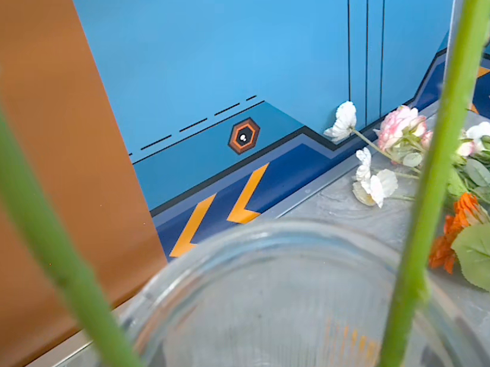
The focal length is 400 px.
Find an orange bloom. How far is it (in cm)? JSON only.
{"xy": [470, 214], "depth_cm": 43.0}
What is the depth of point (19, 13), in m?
0.313
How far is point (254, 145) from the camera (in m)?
0.524
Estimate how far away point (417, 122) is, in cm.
56.3
